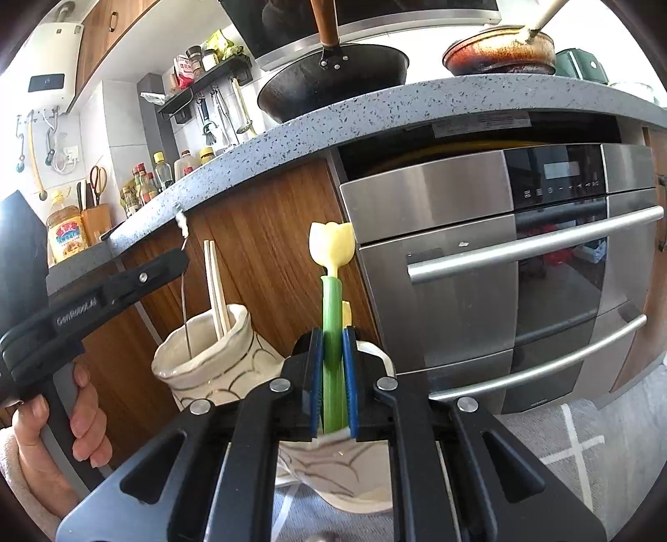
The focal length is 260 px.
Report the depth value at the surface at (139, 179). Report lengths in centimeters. 64.6
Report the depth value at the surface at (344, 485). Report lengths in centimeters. 10.1
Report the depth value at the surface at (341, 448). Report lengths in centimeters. 9.9
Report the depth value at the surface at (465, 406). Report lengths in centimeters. 6.3
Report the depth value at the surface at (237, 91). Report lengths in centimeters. 68.4
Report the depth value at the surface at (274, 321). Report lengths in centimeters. 37.3
